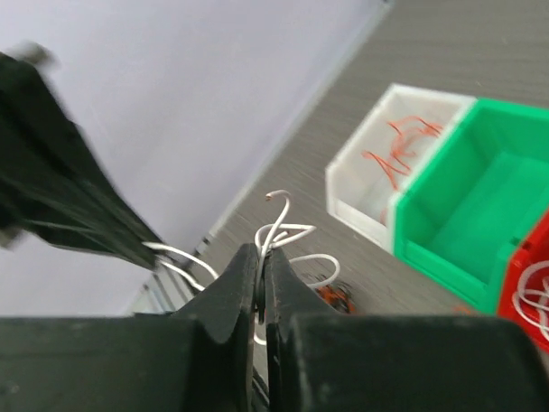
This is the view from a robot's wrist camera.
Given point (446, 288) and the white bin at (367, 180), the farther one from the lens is the white bin at (367, 180).
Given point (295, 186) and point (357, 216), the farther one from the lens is point (295, 186).
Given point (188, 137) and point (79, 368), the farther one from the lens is point (188, 137).
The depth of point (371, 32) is 74.0cm.
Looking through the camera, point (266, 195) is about 69.1cm away.
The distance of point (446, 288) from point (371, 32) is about 54.7cm.
